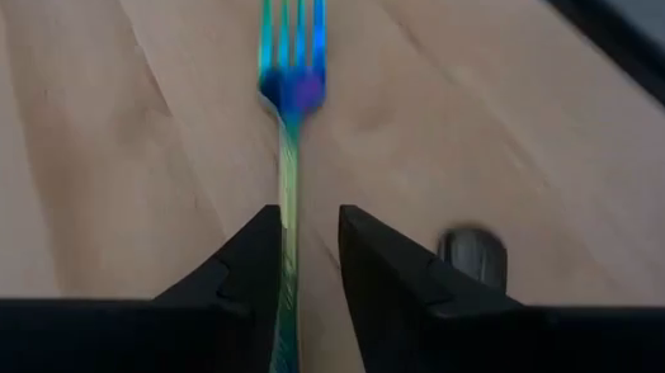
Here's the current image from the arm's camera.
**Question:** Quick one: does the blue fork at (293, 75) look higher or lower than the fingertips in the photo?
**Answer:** Higher

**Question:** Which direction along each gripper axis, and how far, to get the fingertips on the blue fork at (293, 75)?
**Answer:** Left by 0.5 cm, then up by 3.3 cm, then forward by 4.4 cm

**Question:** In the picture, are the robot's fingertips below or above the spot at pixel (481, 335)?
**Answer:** Above

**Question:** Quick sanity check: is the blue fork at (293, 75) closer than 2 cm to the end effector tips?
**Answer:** No

